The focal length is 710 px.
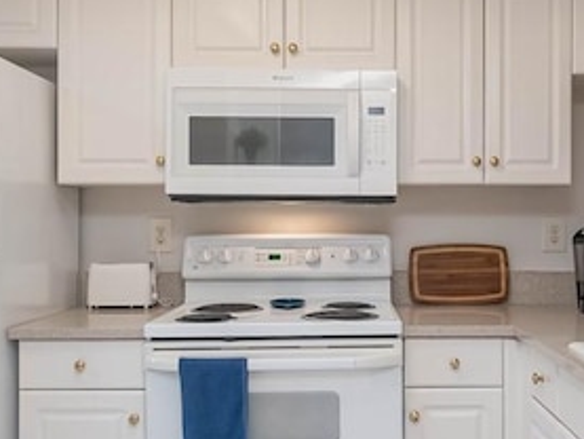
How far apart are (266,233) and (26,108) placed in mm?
896

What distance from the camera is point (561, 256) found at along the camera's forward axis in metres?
2.62

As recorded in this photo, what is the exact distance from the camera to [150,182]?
8.21 ft

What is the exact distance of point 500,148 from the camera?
2384 millimetres

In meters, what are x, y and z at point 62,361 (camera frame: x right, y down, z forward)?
(-0.65, 0.41, 2.20)

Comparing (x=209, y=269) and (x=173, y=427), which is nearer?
(x=173, y=427)

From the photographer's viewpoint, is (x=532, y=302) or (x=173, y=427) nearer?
(x=173, y=427)

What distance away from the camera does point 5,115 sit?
2182 mm

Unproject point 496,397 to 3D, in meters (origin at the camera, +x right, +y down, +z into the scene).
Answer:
(0.61, 0.53, 2.08)

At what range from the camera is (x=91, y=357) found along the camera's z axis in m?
2.19

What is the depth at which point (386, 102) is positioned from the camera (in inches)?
91.5

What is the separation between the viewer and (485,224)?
8.70 feet

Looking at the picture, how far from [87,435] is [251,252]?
788 mm

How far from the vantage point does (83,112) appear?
2500mm

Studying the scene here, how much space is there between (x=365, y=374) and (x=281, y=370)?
242 mm

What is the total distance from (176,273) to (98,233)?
33 cm

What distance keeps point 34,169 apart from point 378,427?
134 cm

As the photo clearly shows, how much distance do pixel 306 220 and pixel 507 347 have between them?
93 centimetres

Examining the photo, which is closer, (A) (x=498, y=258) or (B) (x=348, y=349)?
(B) (x=348, y=349)

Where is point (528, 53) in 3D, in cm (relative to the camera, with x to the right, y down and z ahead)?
(81, -57, 236)

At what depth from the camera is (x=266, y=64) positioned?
8.02 ft
